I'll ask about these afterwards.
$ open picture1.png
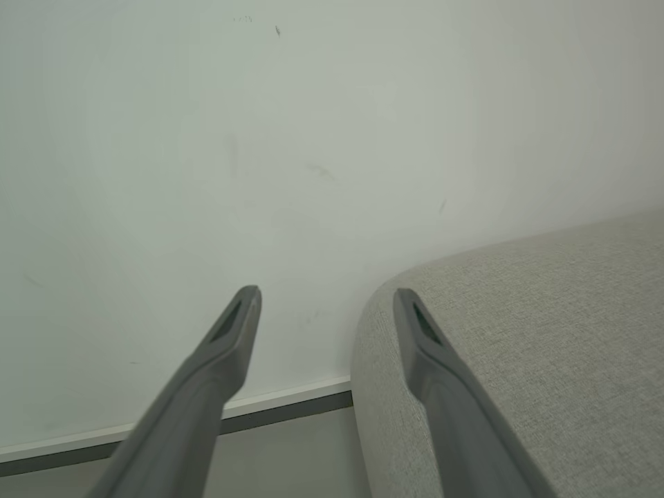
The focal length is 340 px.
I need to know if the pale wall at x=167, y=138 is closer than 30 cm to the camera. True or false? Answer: False.
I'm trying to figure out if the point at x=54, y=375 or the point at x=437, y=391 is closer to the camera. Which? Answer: point at x=437, y=391
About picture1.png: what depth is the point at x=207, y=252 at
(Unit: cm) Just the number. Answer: 47
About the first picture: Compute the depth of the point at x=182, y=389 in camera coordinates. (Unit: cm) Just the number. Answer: 7
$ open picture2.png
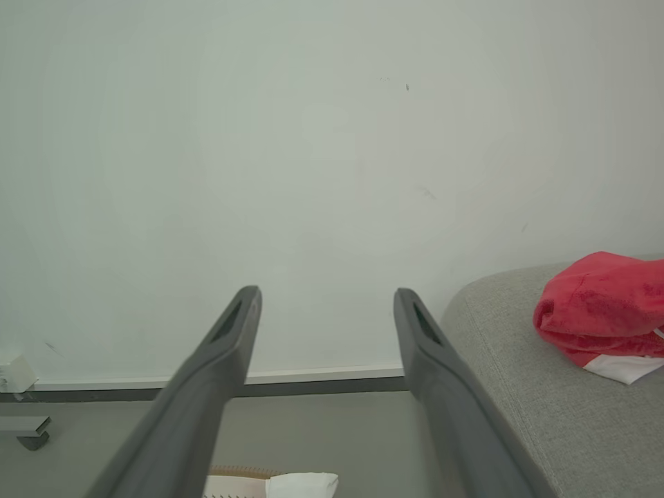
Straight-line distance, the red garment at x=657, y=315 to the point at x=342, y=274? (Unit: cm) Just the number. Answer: 47
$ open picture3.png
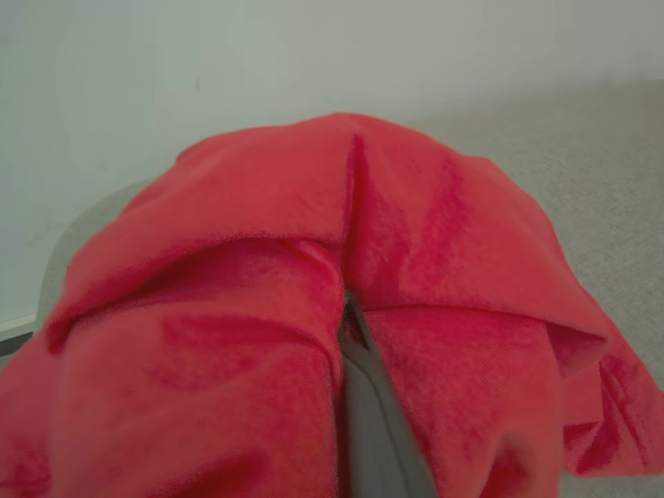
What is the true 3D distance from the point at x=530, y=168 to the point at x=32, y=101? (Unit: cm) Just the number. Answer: 41
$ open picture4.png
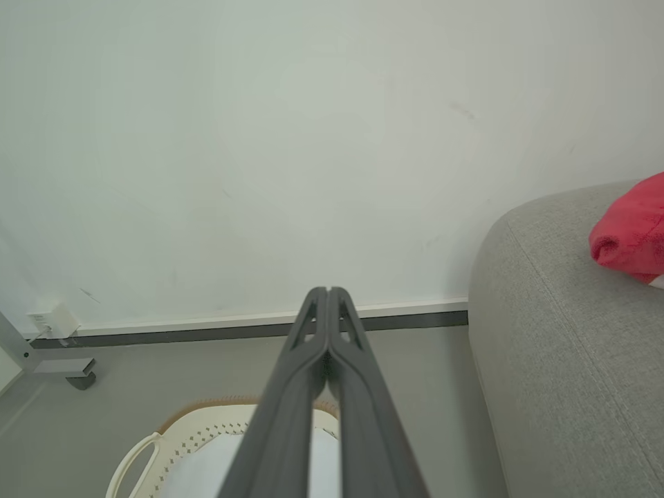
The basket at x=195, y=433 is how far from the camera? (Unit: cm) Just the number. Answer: 49
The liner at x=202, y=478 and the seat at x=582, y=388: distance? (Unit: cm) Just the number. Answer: 50
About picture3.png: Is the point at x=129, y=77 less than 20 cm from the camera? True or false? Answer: False.
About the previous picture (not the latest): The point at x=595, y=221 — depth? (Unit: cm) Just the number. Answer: 20
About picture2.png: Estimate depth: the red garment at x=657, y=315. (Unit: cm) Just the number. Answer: 21
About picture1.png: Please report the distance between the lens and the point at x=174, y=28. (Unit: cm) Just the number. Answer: 37
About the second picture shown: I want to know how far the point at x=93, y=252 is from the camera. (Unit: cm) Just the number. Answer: 67
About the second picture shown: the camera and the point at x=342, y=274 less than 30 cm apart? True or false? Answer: False.
